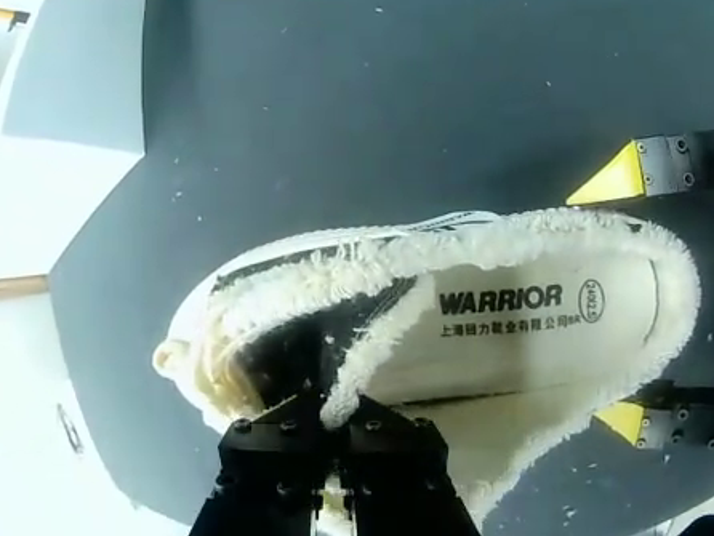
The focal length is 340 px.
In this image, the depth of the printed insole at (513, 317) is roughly 13.0cm.
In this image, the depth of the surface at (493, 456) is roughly 9.2cm.
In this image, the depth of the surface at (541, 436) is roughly 9.2cm.
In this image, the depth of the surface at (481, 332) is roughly 13.6cm.
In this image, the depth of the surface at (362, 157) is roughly 17.0cm.
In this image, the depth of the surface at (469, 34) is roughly 14.1cm.
